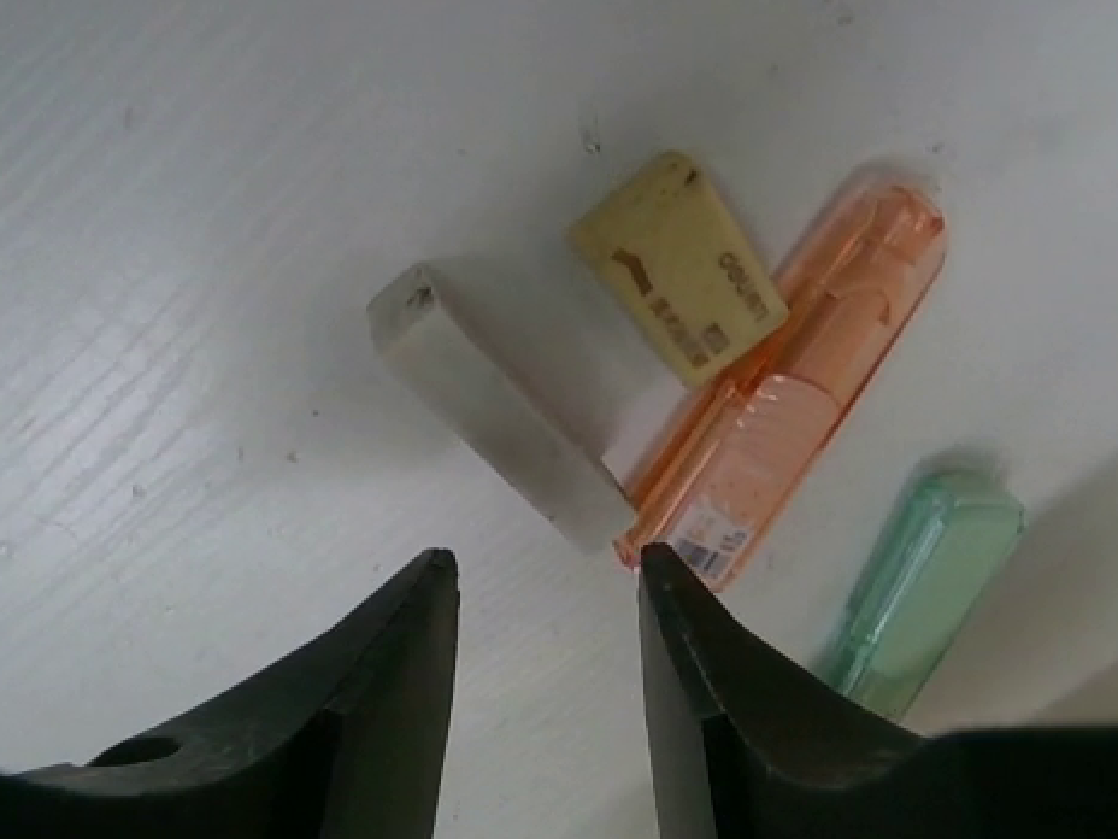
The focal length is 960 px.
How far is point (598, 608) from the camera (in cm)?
19.7
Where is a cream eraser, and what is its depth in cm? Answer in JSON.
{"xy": [434, 353], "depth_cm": 14.0}
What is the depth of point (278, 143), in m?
0.13
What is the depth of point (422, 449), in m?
0.17
